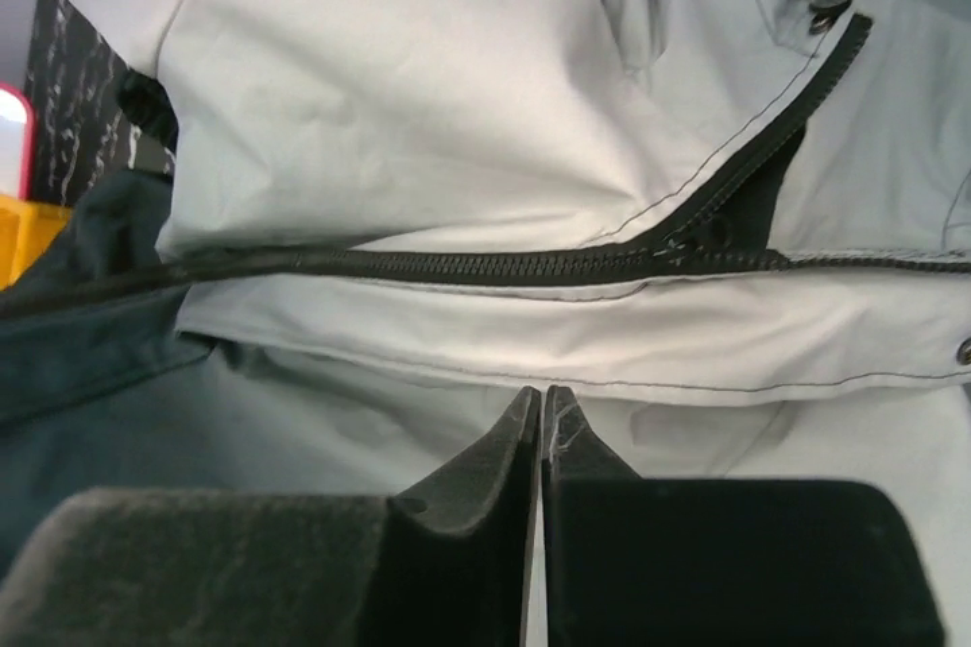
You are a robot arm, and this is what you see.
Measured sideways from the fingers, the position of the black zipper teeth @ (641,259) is 3 cm to the right.
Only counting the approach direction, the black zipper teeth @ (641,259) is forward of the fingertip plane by 5 cm.
